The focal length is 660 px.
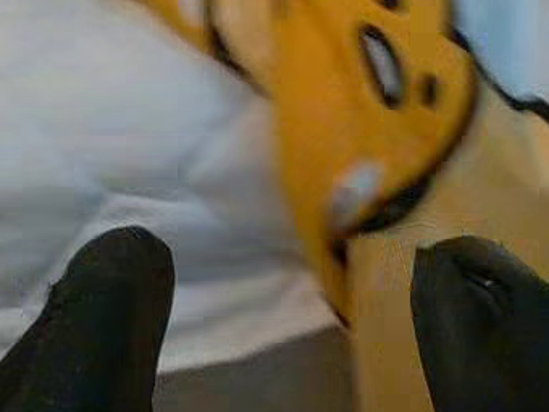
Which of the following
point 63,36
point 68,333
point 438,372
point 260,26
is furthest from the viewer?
point 63,36

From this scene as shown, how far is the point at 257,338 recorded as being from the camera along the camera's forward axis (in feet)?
1.138

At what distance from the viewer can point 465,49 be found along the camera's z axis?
9.85 inches

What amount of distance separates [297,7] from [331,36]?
0.077ft

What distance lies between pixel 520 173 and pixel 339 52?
8.3cm

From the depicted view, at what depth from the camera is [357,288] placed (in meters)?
0.276

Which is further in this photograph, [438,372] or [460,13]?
[460,13]

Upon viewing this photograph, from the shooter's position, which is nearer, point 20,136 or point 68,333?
point 68,333

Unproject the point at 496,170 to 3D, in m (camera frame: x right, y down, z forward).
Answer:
(0.082, -0.013, 0.247)

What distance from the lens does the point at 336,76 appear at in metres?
0.264

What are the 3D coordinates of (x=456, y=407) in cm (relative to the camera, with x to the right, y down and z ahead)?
(2.3, 2.6, 8.5)

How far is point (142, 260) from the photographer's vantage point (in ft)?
0.294

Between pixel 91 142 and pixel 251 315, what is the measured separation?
0.122 metres

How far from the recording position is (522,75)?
0.255m

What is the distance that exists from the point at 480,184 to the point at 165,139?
15.3 centimetres

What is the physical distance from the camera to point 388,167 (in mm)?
254

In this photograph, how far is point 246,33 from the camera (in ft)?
1.001

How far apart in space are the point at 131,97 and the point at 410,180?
155mm

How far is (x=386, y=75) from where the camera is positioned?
254mm

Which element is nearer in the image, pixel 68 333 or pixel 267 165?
pixel 68 333

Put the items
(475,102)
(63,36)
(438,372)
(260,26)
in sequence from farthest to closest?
(63,36)
(260,26)
(475,102)
(438,372)

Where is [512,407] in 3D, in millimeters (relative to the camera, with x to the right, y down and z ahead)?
(25, 22, 71)

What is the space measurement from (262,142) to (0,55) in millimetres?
165
